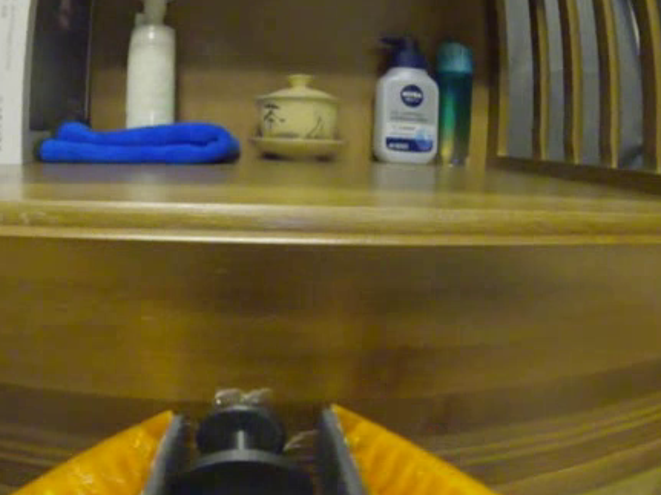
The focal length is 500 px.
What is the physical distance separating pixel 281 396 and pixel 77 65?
15.83 inches

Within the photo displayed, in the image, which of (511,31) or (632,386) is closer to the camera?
(632,386)

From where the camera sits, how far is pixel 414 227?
14.5 centimetres

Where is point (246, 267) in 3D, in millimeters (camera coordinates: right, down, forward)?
(-23, 6, 134)

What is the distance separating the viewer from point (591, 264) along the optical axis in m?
0.15

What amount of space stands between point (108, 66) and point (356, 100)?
25.5 centimetres

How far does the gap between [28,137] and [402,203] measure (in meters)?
0.28

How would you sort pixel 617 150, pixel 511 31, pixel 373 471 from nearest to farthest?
pixel 373 471 → pixel 617 150 → pixel 511 31

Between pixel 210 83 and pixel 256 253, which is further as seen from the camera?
pixel 210 83

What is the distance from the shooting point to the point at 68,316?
12.7 centimetres

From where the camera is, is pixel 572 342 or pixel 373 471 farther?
pixel 572 342

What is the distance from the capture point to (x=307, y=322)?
0.14 metres

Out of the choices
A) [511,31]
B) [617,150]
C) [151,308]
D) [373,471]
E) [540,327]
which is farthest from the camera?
[511,31]

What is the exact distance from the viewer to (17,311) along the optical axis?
12.4cm

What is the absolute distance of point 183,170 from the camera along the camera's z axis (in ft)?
0.87

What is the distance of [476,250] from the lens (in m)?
0.14

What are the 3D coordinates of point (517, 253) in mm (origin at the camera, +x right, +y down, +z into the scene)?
(59, 3, 147)

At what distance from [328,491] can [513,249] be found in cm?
9.5

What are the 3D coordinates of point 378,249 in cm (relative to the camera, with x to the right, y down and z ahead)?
(1.3, 0.1, 13.9)

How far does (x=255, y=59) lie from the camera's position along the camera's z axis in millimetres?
452

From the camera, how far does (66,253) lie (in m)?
0.12

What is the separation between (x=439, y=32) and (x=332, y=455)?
0.49 metres

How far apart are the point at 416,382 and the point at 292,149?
0.30 meters
